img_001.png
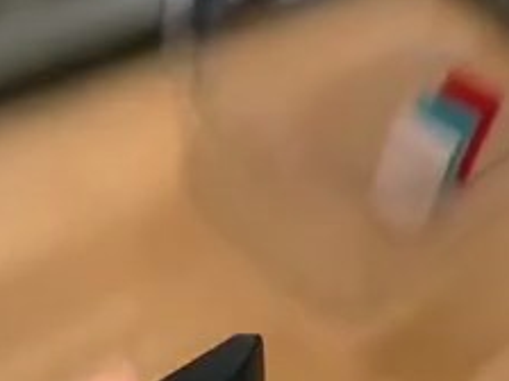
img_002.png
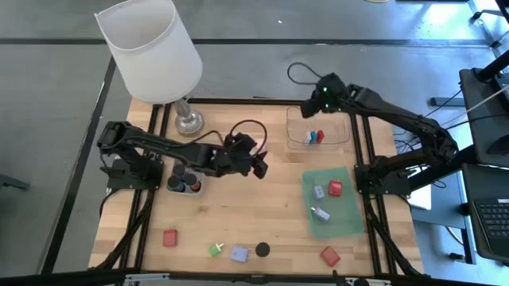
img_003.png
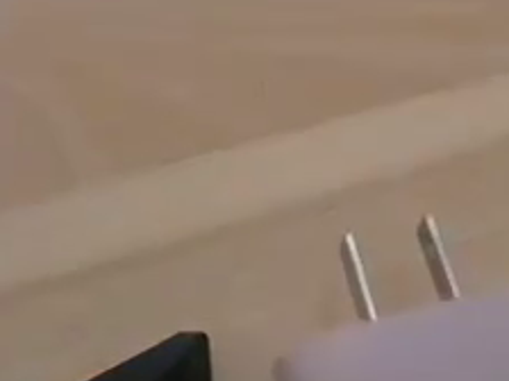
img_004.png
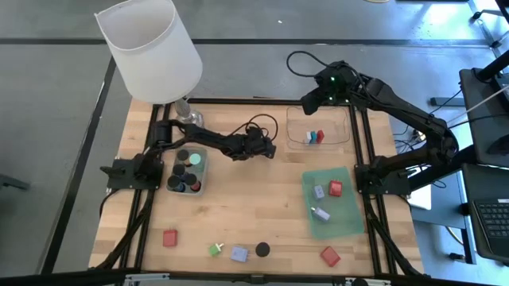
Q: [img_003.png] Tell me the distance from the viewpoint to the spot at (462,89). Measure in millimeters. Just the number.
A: 130
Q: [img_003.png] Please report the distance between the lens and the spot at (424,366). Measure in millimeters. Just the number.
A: 82
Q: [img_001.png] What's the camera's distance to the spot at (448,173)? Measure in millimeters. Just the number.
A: 388
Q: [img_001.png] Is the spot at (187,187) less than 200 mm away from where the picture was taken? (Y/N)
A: N.
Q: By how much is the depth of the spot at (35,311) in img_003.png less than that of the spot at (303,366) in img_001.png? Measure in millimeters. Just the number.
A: 242
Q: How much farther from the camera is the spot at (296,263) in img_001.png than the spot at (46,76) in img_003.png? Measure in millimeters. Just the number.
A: 267
